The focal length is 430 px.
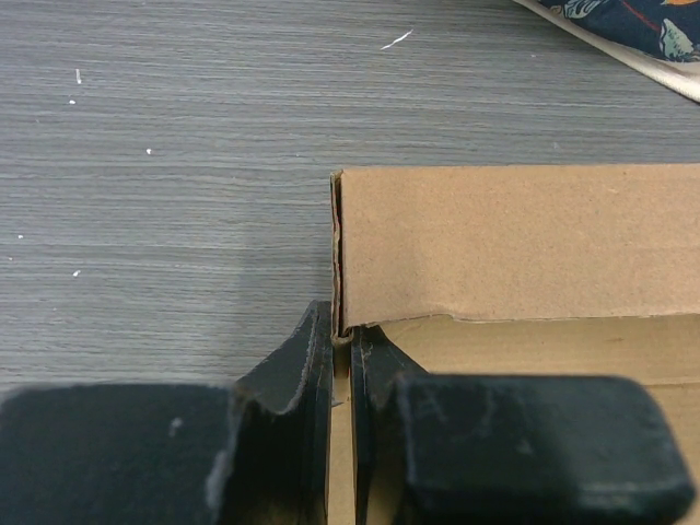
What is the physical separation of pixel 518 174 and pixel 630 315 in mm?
46

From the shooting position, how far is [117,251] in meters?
0.21

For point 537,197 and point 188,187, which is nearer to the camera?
point 537,197

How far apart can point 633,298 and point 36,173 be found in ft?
0.87

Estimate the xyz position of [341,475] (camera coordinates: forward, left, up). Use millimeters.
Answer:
(176, 4, -87)

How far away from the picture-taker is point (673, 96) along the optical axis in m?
0.25

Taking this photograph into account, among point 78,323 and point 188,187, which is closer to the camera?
point 78,323

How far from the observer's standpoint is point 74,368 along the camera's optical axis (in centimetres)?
18.9

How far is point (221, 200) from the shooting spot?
0.22m

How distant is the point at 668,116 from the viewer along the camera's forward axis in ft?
0.82

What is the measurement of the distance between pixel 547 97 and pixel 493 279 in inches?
7.60

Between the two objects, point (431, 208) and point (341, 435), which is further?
point (341, 435)

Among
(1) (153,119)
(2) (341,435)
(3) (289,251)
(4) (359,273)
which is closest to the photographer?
(4) (359,273)

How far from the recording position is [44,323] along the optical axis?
195 millimetres

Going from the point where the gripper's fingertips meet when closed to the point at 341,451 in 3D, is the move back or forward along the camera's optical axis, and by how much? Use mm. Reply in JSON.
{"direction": "forward", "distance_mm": 30}

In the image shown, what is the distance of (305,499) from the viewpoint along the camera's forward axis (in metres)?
0.07

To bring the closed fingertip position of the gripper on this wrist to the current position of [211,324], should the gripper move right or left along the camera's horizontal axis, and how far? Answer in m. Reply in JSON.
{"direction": "left", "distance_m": 0.061}

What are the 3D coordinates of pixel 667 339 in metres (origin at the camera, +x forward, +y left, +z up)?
(0.202, -0.151, -0.036)

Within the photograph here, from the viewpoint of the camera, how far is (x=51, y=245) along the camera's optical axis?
20.7 centimetres

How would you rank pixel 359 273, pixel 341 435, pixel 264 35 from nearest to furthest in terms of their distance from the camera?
pixel 359 273
pixel 341 435
pixel 264 35

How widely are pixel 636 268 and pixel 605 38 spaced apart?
0.20 metres

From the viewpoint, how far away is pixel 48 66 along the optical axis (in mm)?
241

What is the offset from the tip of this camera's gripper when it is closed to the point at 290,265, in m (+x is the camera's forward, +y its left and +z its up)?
(0.060, 0.026, 0.018)

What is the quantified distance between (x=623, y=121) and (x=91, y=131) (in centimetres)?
29.9

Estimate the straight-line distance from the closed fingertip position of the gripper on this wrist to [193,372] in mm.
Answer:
84

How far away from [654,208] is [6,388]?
0.829ft

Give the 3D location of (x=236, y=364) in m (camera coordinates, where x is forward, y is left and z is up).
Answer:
(0.193, 0.051, -0.045)
